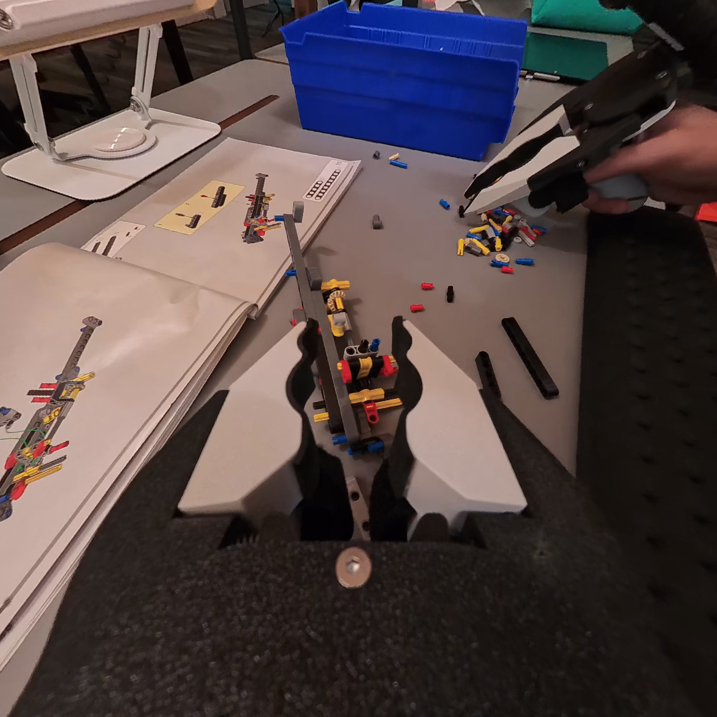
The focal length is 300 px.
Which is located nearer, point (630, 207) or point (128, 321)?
point (128, 321)

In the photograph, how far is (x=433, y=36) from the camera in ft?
1.509

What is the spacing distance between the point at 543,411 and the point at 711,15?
0.258m

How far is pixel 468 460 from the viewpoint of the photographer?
0.238ft

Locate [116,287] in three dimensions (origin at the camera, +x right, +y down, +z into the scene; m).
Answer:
(-0.193, -0.057, 0.240)

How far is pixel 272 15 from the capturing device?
374.5 centimetres

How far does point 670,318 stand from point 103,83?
3.607 m

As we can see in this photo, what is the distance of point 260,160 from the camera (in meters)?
0.383

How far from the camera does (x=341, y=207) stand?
33.7 cm

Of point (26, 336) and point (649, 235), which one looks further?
point (649, 235)

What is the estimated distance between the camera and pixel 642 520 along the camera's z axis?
152mm

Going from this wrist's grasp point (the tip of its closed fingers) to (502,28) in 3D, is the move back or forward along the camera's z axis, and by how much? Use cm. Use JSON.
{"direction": "forward", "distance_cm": 28.3}

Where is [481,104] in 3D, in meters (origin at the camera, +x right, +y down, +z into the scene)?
(0.144, -0.297, 0.351)

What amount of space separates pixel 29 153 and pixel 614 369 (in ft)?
2.174

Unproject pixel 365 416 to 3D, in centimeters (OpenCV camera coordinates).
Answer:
(0.5, 3.7, 19.3)

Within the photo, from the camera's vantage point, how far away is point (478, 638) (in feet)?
0.139

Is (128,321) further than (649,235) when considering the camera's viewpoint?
No

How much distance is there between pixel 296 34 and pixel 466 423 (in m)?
0.535

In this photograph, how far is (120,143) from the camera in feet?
1.245

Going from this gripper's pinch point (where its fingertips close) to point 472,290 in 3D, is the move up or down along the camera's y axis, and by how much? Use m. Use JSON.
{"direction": "up", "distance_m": 0.046}

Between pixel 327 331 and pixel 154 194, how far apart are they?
0.286m

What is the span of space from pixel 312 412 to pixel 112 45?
426.5 centimetres

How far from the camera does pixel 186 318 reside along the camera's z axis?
0.748 feet

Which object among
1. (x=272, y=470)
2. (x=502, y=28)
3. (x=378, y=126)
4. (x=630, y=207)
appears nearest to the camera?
(x=272, y=470)

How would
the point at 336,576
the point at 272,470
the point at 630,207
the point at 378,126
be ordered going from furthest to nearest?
the point at 378,126 → the point at 630,207 → the point at 272,470 → the point at 336,576

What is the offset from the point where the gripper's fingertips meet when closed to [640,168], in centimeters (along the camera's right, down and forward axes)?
(22.6, -13.8, 8.9)

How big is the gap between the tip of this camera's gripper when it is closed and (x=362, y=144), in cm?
39.6
